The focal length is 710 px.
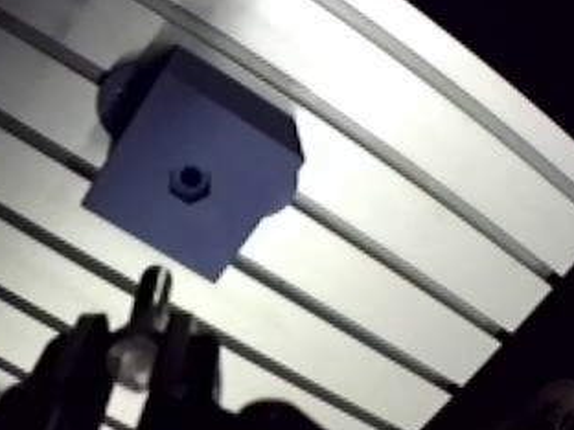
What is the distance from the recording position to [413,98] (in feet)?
1.232

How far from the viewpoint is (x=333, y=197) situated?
39.5cm

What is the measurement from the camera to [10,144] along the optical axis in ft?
1.223

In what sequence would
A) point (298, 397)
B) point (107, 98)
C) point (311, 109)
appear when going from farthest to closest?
point (298, 397)
point (311, 109)
point (107, 98)

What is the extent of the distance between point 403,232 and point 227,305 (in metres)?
0.113

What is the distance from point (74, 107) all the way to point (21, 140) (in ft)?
0.123

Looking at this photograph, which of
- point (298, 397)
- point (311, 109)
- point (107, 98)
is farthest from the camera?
point (298, 397)

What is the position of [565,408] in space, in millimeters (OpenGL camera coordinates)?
(688, -465, -1588)

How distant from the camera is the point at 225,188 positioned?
315 millimetres

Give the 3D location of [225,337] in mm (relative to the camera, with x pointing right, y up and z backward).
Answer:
(-38, -76, -435)

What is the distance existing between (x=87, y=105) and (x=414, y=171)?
0.186 m

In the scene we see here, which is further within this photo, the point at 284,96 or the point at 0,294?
the point at 0,294

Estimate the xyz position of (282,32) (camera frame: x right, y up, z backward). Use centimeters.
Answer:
(-0.2, 9.5, -35.8)

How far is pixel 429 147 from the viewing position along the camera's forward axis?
1.268 feet

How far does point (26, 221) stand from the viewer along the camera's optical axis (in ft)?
1.304

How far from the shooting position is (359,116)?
378mm

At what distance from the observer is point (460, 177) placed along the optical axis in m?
0.394

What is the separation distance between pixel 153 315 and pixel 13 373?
301 millimetres

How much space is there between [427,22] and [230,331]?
0.215 m

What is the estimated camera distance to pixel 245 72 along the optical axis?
1.201 ft

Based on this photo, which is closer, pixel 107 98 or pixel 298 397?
pixel 107 98

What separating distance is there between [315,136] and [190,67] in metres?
0.083

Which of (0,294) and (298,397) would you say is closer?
(0,294)
